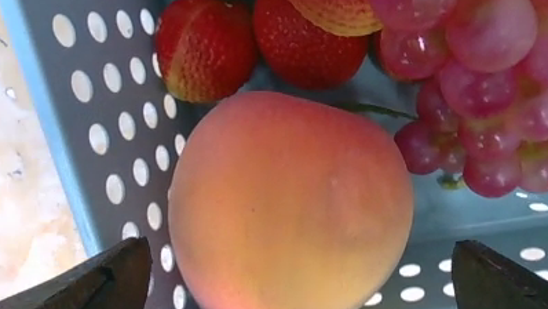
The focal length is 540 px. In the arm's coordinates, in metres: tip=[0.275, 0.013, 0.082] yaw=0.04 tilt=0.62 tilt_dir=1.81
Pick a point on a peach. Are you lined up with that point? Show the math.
Peach: pixel (292, 196)
Spot straight below the gripper: (301, 247)
Gap right in the image ≈ -0.001 m
Gap up in the image ≈ 0.015 m
Image right, in the arm's axes = (cos(yaw), sin(yaw)) = (cos(0.04), sin(0.04)) = (0.999, 0.040)
Image up, in the arm's axes = (-sin(yaw), cos(yaw)) = (-0.040, 0.999)
Move = gap right × image right + gap up × image up = -0.001 × (0.999, 0.040) + 0.015 × (-0.040, 0.999) = (-0.002, 0.015) m
New position = tip + move = (0.275, 0.013) + (-0.002, 0.015) = (0.273, 0.028) m
Length of the move = √((-0.002)² + 0.015²) = 0.015 m
Lined up (within 0.02 m)? 0.015 < 0.02, so yes
